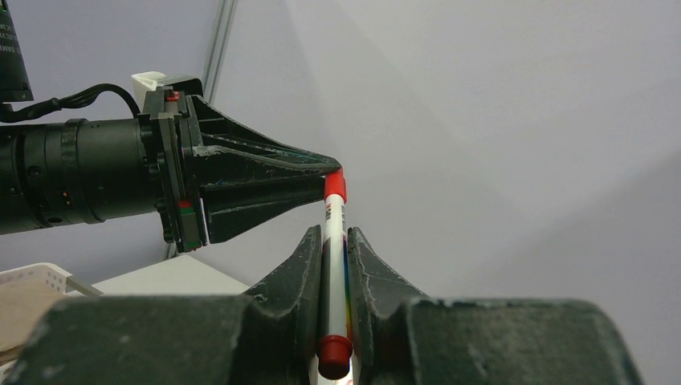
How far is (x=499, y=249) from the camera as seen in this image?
2.400 feet

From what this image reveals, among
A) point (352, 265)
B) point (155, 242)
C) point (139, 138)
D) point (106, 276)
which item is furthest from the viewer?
point (155, 242)

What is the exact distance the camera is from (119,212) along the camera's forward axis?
0.20 m

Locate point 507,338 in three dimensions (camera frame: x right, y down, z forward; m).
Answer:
(0.016, 0.013, 0.032)

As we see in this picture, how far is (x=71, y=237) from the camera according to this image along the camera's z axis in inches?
28.49

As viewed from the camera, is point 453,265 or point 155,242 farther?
point 155,242

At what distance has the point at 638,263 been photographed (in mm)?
651

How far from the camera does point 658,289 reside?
2.118ft

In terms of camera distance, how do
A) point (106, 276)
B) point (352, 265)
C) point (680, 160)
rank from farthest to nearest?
point (106, 276)
point (680, 160)
point (352, 265)

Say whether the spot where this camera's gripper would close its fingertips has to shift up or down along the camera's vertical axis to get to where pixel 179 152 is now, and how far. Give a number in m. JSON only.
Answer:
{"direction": "up", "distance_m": 0.037}

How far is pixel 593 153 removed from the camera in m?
0.66

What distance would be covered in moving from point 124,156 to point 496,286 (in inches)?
29.54

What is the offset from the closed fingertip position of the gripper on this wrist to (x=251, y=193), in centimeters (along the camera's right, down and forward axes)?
(-4.7, -1.7, 4.5)

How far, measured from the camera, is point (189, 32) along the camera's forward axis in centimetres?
81.4

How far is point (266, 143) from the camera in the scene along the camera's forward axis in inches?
8.53

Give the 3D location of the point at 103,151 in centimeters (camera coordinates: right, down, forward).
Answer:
(-12.3, -2.2, 18.0)

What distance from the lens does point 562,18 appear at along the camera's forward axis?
0.65 m

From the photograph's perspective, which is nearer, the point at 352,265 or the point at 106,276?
the point at 352,265

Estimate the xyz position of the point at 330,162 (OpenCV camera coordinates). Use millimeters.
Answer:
(-5, -19, 211)

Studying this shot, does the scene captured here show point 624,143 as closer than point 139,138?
No

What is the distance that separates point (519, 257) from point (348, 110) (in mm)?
489

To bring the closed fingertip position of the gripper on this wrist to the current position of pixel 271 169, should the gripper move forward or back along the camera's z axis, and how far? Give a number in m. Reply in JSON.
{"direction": "forward", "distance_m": 0.040}

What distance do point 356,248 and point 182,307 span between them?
0.08 m

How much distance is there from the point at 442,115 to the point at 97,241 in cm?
82.1

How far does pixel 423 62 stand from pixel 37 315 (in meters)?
0.80

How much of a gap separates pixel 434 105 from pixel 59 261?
0.85 m

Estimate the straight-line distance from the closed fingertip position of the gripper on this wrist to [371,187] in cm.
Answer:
66.3
